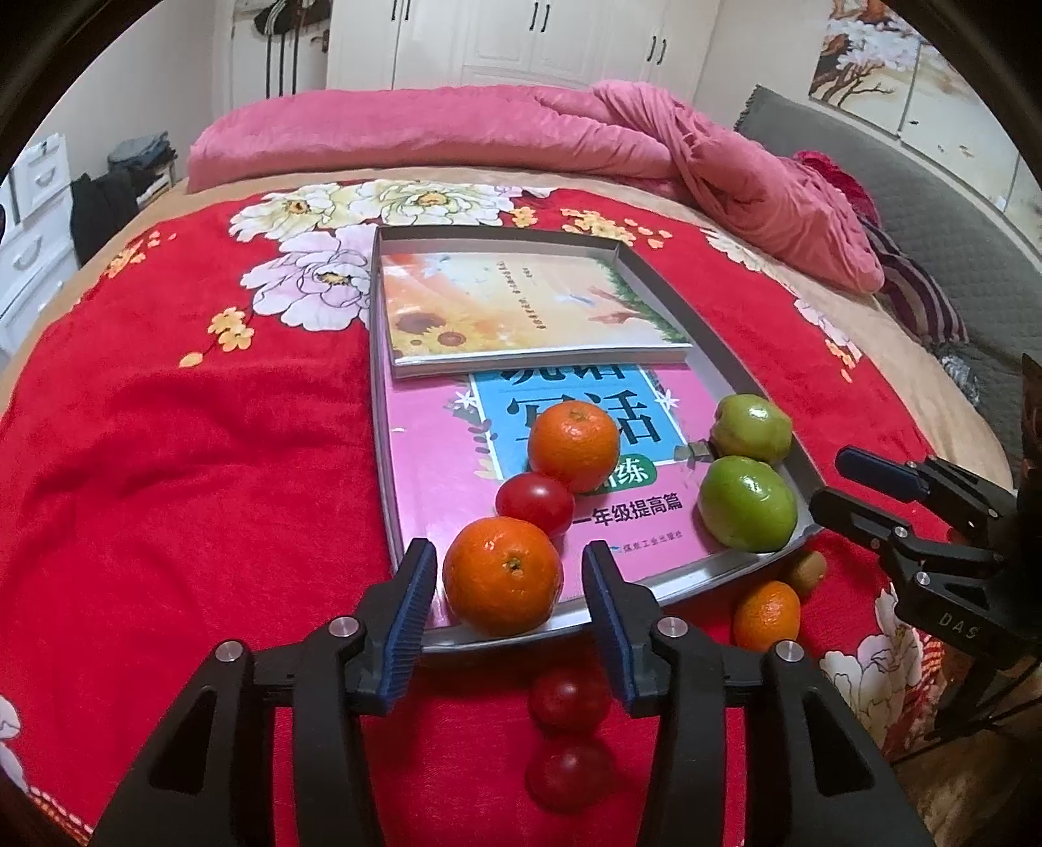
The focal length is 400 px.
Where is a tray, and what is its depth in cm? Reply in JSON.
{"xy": [710, 372], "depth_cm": 25.9}
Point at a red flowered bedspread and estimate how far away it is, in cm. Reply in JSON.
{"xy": [189, 495], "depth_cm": 15.0}
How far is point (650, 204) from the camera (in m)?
0.560
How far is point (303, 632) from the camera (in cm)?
12.3
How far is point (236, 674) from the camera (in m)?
0.052
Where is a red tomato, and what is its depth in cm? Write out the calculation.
Location: (533, 498)
Edge pixels: (501, 486), (572, 517)
Apparent size = √((572 - 501)² + (517 - 486)²) = 77 px
Physical size ≈ 3.0 cm
Depth = focal length × physical size / apparent size = 400 × 3.0 / 77 = 15.6 cm
